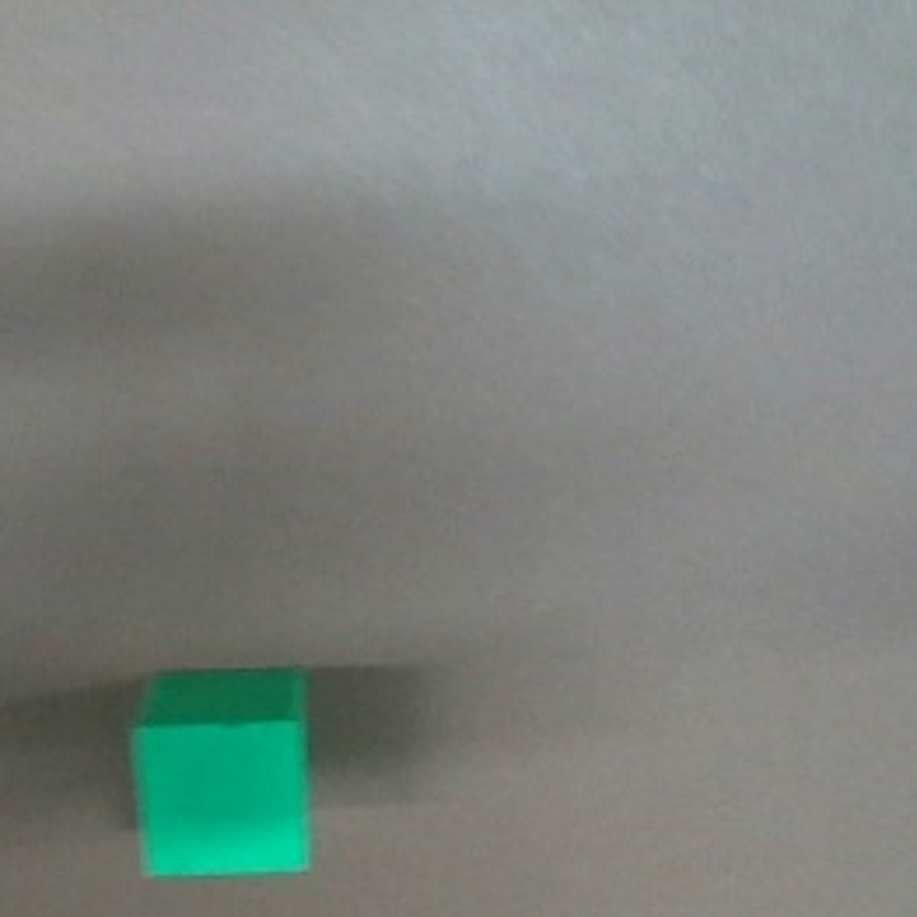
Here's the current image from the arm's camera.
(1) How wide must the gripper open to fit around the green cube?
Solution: 0.037m wide.
